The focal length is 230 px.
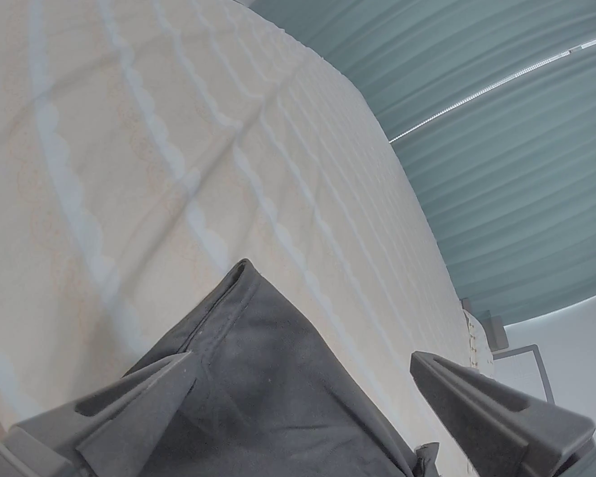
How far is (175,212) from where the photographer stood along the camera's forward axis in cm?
14.6

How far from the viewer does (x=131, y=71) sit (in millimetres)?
148

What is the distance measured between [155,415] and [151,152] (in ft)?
0.525

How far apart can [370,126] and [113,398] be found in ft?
3.246

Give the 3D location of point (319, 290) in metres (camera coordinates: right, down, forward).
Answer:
(0.022, 0.055, 0.240)

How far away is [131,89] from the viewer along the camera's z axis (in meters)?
0.146

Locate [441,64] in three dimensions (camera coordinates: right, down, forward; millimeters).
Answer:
(850, -1047, 1065)

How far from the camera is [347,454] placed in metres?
0.162

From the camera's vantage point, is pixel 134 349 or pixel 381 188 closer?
pixel 134 349

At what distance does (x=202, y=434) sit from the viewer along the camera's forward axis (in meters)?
0.102

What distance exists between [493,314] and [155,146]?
2.181 m

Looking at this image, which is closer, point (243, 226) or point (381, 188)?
point (243, 226)

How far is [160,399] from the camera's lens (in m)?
0.064

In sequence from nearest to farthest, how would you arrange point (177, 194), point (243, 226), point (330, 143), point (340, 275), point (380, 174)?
point (177, 194) < point (243, 226) < point (340, 275) < point (330, 143) < point (380, 174)

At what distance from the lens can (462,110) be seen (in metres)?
1.113

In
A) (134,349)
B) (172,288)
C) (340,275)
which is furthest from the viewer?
(340,275)

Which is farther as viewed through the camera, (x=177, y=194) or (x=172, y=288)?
(x=177, y=194)

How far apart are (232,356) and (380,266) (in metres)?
0.316

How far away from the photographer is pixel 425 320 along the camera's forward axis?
502 mm

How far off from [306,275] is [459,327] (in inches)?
42.06

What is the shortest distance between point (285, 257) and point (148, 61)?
231 mm

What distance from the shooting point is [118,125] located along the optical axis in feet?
0.430

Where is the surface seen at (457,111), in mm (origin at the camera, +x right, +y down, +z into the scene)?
(950, -768, 1131)
